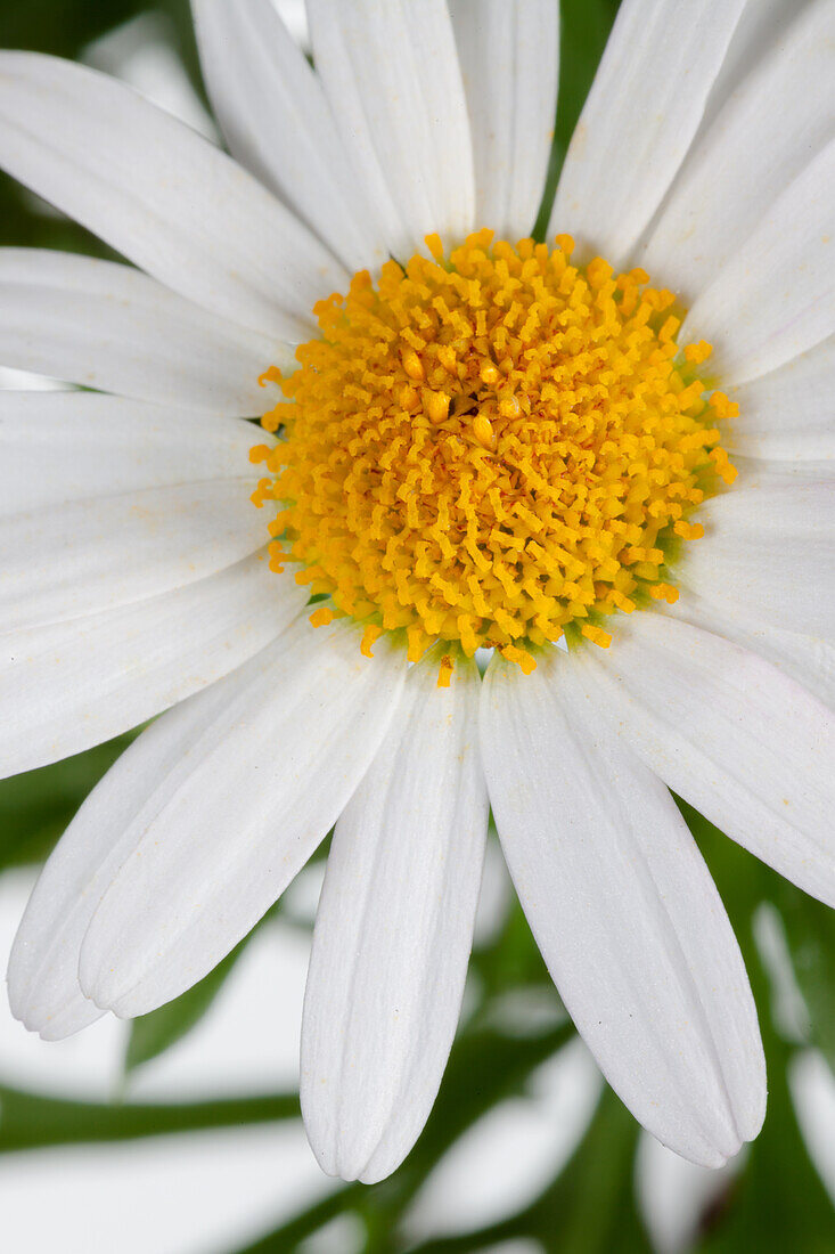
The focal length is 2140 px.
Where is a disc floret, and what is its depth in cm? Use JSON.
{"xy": [493, 449], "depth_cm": 6.8}
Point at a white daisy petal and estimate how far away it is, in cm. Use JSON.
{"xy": [395, 933], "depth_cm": 6.8}
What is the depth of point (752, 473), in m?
0.07
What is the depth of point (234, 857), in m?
0.07
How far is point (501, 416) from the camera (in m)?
0.07
